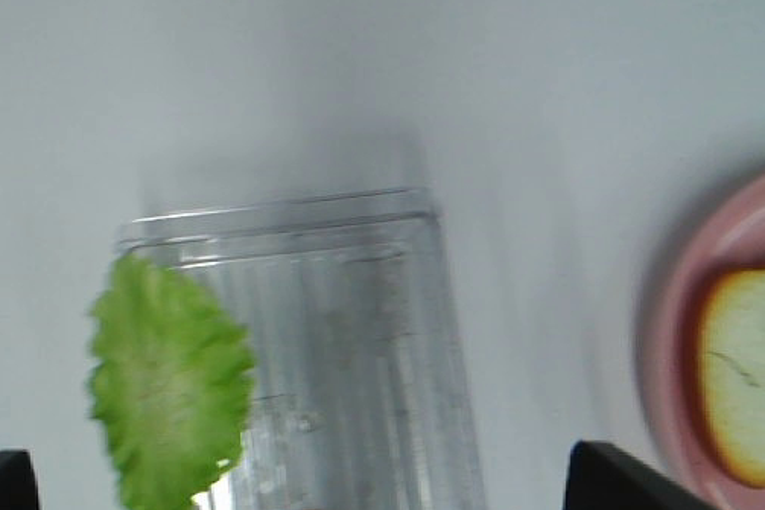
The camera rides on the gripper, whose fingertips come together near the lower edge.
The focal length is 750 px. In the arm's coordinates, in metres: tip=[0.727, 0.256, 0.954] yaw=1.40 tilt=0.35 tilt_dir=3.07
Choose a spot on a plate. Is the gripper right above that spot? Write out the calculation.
Plate: pixel (747, 235)
Where the gripper would land: (306, 362)
Gap right in the picture ≈ 0.200 m
Gap up in the picture ≈ 0.063 m
Picture right, in the arm's axes = (cos(yaw), sin(yaw)) = (cos(1.40), sin(1.40)) = (0.170, 0.985)
Picture up, in the arm's axes = (-sin(yaw), cos(yaw)) = (-0.985, 0.170)
Move = gap right · picture right + gap up · picture up = 0.200 · (0.170, 0.985) + 0.063 · (-0.985, 0.170) = (-0.028, 0.208) m
Goal = tip + move = (0.727, 0.256) + (-0.028, 0.208) = (0.699, 0.464) m
Distance to move = √((-0.028)² + 0.208²) = 0.210 m
Lined up (within 0.02 m)? 0.210 ≥ 0.02, so no
